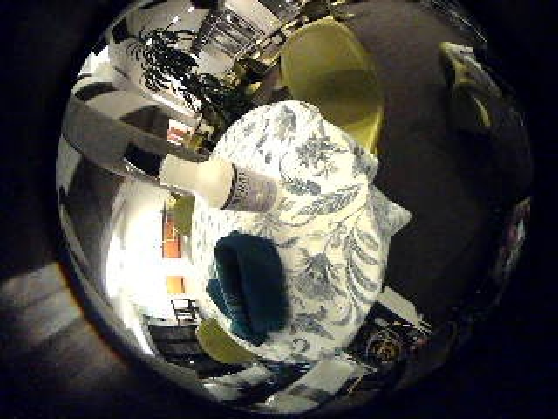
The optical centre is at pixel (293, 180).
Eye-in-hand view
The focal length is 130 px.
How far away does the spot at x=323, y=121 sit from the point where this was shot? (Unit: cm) Approximately 25.6 cm
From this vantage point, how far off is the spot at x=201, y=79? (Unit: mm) Approximately 1134 mm
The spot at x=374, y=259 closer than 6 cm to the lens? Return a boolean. False
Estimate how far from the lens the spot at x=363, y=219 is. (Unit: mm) Approximately 168 mm
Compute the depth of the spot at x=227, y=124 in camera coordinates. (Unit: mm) Approximately 1630 mm
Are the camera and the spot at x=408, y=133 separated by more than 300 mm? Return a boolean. True
